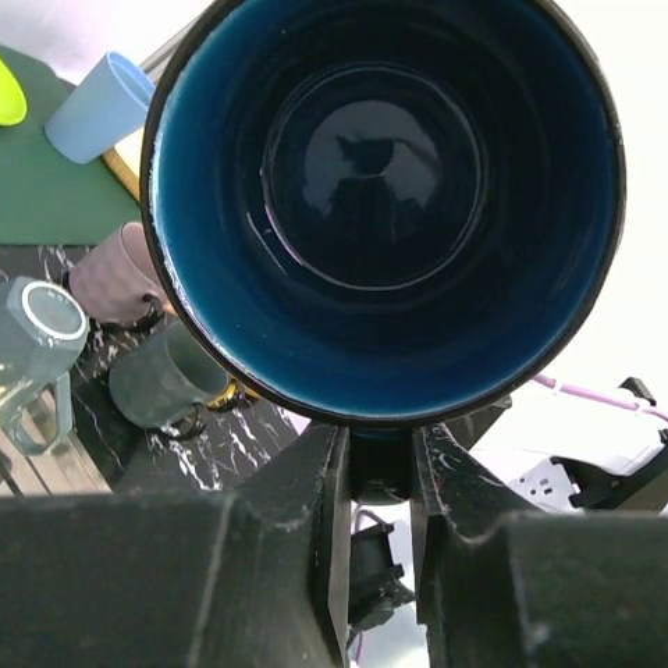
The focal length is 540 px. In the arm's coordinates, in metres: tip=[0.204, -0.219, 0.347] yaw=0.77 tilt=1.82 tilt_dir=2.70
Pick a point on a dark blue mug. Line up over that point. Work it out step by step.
Dark blue mug: pixel (384, 180)
Spot straight below the gripper: left of the image
Gap right in the image ≈ -0.048 m (measured in the arm's xy plane; from this camera angle, the point appears right of the landing spot)
Gap up in the image ≈ 0.020 m
Image right, in the arm's axes = (cos(yaw), sin(yaw)) = (cos(0.77), sin(0.77)) = (0.718, 0.696)
Image up, in the arm's axes = (-sin(yaw), cos(yaw)) = (-0.696, 0.718)
Move = gap right × image right + gap up × image up = -0.048 × (0.718, 0.696) + 0.020 × (-0.696, 0.718) = (-0.048, -0.019) m
Goal = tip + move = (0.204, -0.219) + (-0.048, -0.019) = (0.156, -0.238) m
Distance to move = √((-0.048)² + (-0.019)²) = 0.052 m
Already lined up (within 0.02 m)? 0.052 ≥ 0.02, so no
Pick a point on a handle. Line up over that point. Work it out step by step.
Handle: pixel (29, 446)
Spot straight below the gripper: left of the image
Gap right in the image ≈ -0.017 m (measured in the arm's xy plane; from this camera angle, the point appears right of the landing spot)
Gap up in the image ≈ 0.210 m
Image right, in the arm's axes = (cos(yaw), sin(yaw)) = (cos(0.77), sin(0.77)) = (0.718, 0.696)
Image up, in the arm's axes = (-sin(yaw), cos(yaw)) = (-0.696, 0.718)
Move = gap right × image right + gap up × image up = -0.017 × (0.718, 0.696) + 0.210 × (-0.696, 0.718) = (-0.158, 0.139) m
Goal = tip + move = (0.204, -0.219) + (-0.158, 0.139) = (0.046, -0.080) m
Distance to move = √((-0.158)² + 0.139²) = 0.210 m
Already lined up (within 0.02 m)? 0.210 ≥ 0.02, so no
